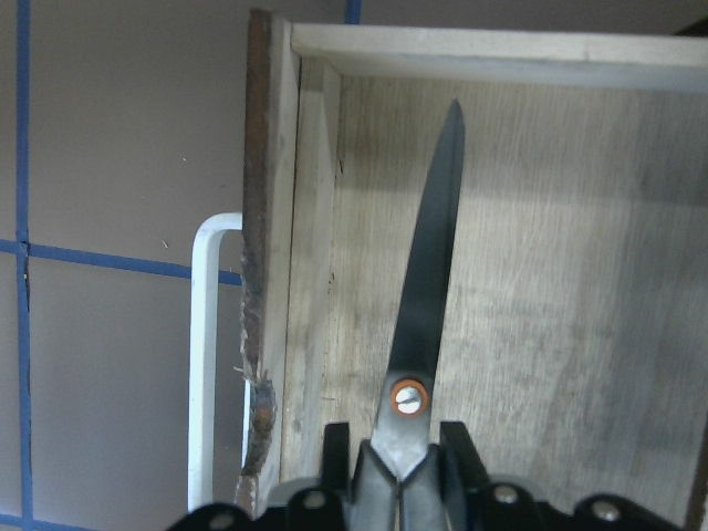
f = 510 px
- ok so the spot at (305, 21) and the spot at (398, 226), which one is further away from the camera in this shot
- The spot at (305, 21)
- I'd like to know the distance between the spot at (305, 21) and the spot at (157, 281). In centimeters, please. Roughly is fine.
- About 22 cm
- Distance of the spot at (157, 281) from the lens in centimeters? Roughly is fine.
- About 39 cm
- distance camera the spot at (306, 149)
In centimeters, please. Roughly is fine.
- About 21 cm
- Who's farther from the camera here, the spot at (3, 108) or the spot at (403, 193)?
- The spot at (3, 108)
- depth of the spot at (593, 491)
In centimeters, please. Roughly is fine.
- About 26 cm
